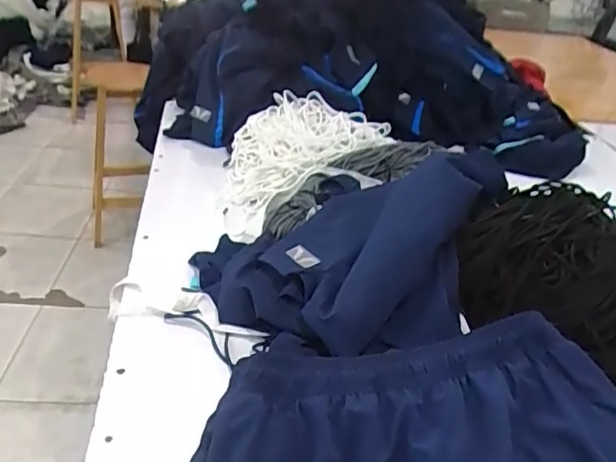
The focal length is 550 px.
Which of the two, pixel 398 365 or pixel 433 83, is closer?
pixel 398 365

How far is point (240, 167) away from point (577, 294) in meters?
0.662

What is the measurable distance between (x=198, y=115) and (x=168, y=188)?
206 millimetres

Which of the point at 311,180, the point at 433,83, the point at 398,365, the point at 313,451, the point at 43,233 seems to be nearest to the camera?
the point at 313,451

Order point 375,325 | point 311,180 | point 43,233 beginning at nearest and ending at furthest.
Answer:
point 375,325 < point 311,180 < point 43,233

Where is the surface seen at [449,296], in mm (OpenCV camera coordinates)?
(182, 84, 709)

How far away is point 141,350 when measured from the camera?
703 mm

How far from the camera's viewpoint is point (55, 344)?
1.617 m

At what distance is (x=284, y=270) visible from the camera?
750 mm

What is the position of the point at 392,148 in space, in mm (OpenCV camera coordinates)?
(157, -154, 1025)

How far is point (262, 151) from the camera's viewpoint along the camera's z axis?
103.1cm

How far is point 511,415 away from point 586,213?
0.304 m

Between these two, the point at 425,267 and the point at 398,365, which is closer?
the point at 398,365

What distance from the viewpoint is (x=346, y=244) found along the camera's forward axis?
0.741m

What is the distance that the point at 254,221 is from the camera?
992 mm

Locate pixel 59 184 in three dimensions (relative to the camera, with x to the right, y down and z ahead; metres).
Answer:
(-1.033, -0.195, 2.278)

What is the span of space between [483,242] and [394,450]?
0.320 meters

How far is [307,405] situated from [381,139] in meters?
0.746

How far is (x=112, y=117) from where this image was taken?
108.29 inches

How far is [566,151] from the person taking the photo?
130.7 cm

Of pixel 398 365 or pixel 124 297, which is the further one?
pixel 124 297

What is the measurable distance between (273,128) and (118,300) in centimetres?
47.8

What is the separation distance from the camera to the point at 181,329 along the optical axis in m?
0.743
